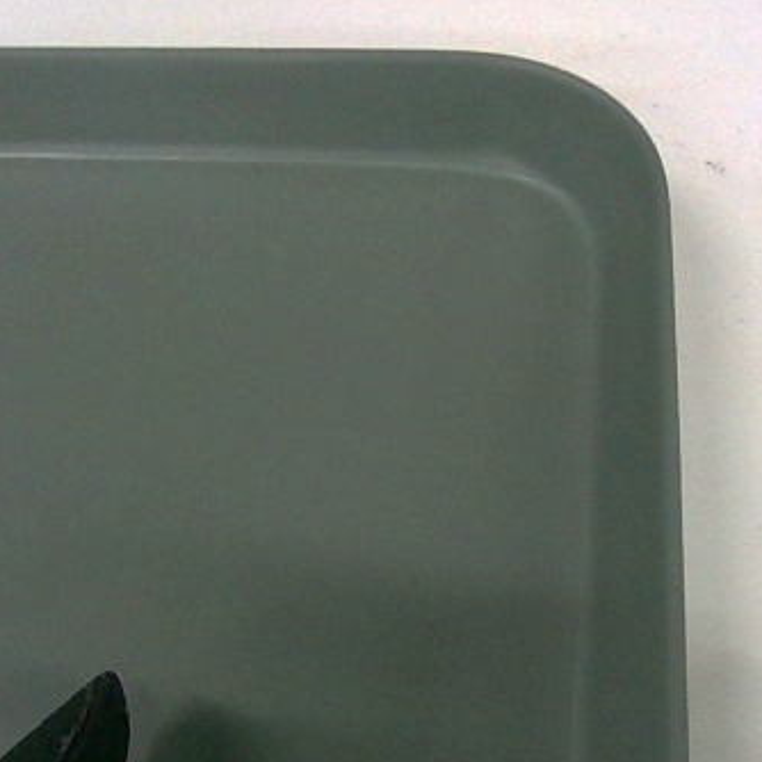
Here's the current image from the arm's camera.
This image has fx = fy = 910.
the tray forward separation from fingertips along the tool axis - 4.7 centimetres
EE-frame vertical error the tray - 1.7 centimetres up
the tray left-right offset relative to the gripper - 3.5 centimetres to the left
